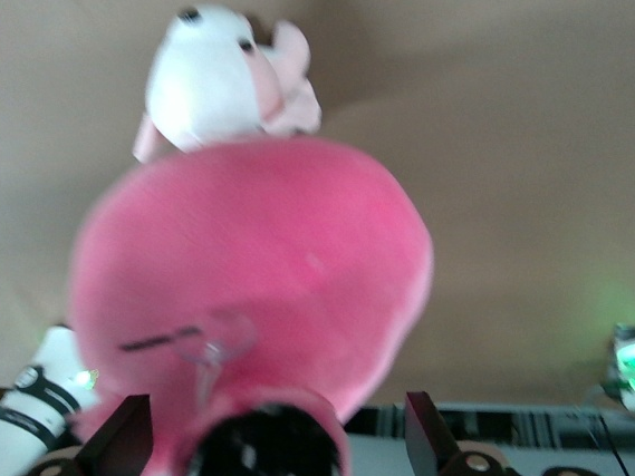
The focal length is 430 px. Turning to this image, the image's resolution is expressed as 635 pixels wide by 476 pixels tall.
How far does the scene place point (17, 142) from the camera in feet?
1.896

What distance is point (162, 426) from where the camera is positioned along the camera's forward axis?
15.4 cm

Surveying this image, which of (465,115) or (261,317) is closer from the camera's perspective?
(261,317)

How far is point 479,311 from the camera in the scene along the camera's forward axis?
610mm

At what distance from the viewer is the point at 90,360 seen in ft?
0.520

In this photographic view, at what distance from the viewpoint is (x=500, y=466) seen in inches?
4.06

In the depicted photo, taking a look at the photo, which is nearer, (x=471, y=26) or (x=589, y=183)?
(x=471, y=26)

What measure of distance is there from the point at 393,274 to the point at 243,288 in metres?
0.060

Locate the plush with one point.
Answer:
(253,274)

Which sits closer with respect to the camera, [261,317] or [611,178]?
[261,317]

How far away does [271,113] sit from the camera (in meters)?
0.330

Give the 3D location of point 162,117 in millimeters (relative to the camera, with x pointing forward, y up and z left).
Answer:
(317, 89, 115)

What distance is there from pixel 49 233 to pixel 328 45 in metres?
0.554

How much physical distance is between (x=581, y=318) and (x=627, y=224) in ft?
0.519

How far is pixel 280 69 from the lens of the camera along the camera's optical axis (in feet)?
1.243

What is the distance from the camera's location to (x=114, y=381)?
157 millimetres

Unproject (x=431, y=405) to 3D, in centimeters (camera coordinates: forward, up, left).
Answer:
(13.5, -5.3, -3.6)

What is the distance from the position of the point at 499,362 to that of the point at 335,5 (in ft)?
1.833
